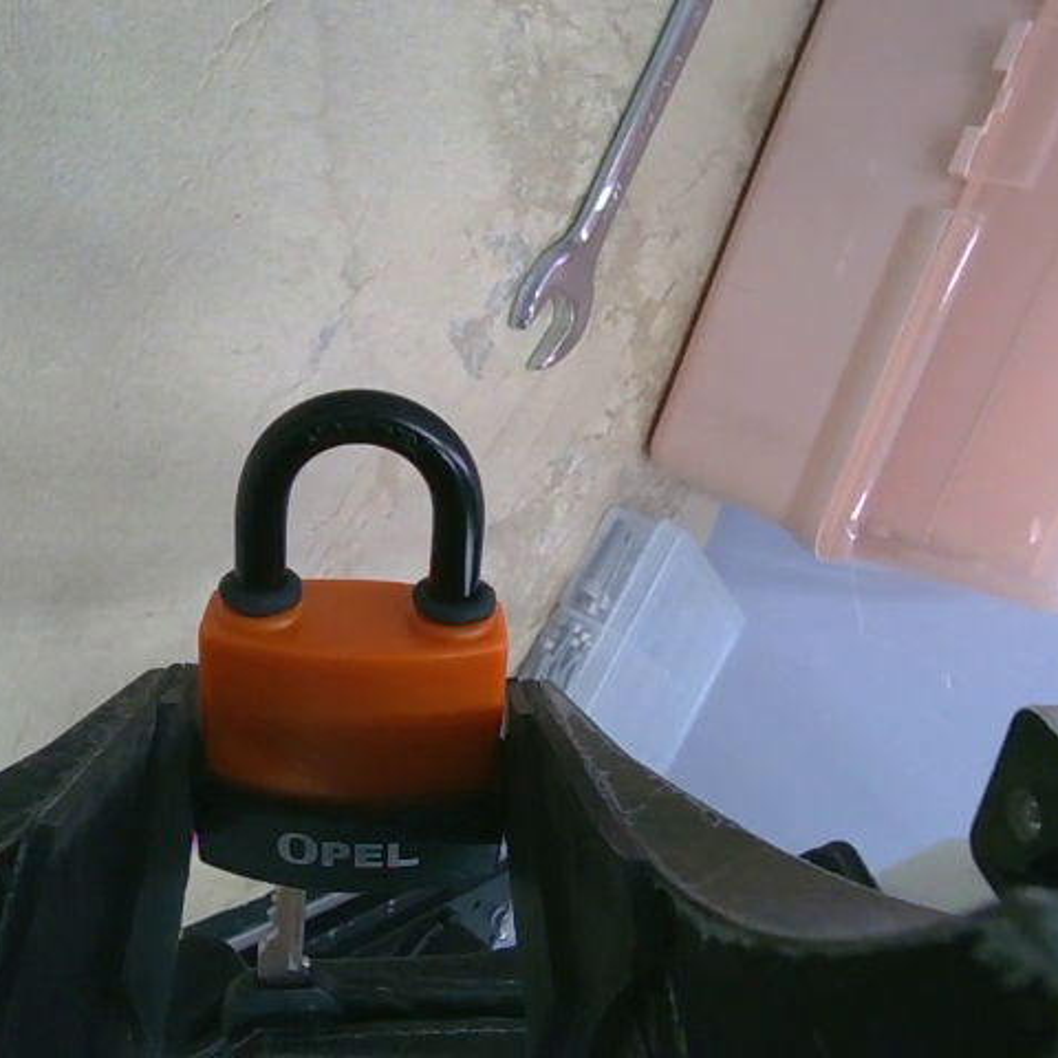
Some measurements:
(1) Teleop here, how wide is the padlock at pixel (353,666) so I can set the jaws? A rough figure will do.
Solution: roughly 4 centimeters
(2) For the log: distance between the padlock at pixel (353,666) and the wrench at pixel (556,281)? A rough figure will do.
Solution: roughly 30 centimeters
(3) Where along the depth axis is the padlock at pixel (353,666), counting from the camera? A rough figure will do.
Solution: roughly 12 centimeters
